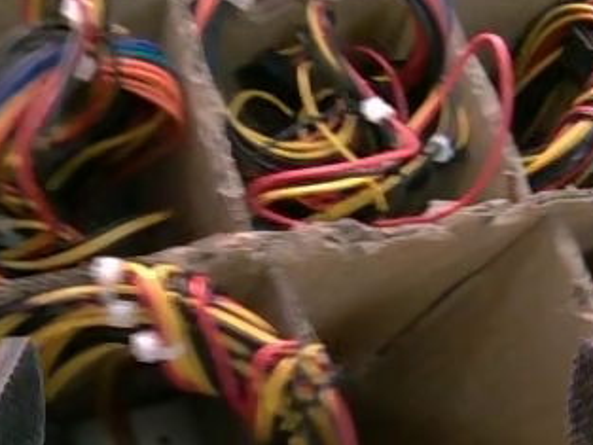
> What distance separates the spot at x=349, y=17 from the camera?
26.5 centimeters
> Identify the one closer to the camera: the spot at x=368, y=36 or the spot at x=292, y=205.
The spot at x=292, y=205
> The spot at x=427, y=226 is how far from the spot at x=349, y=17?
8.3 centimeters
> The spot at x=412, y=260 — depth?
22.7 centimeters
